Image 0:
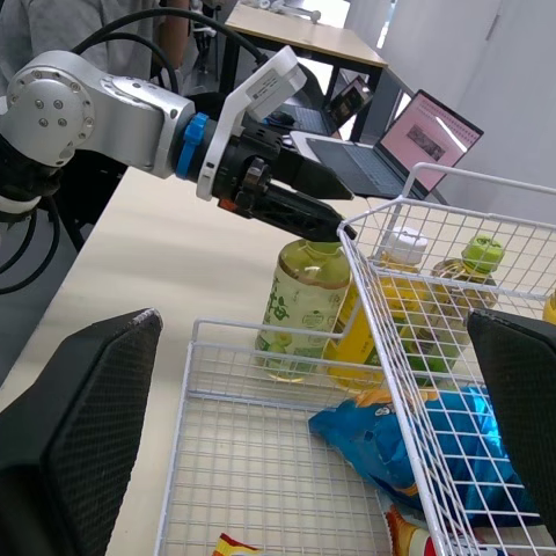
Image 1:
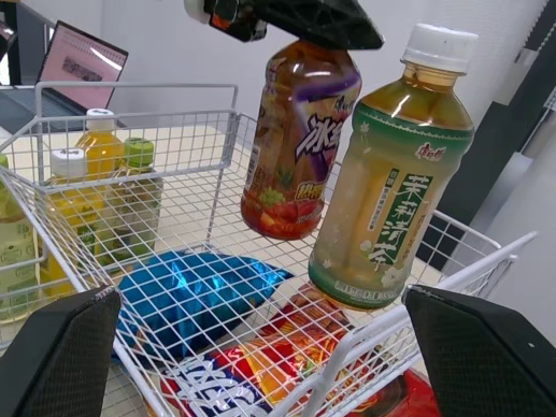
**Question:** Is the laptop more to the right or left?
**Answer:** left

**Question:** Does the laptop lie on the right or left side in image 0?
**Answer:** right

